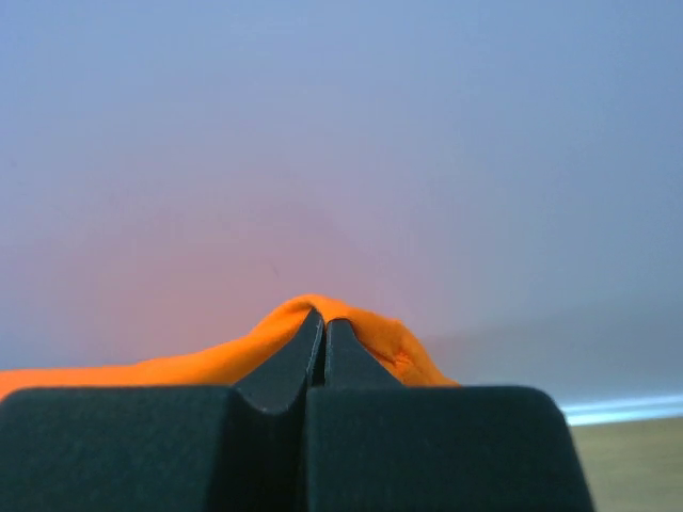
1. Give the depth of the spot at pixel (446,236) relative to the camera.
~0.353 m
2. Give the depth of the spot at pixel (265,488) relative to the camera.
~0.054 m
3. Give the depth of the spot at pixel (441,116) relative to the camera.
~0.278 m
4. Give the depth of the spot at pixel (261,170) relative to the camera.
~0.317 m
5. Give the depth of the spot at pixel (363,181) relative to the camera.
~0.319 m
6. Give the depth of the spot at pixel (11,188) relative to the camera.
~0.341 m
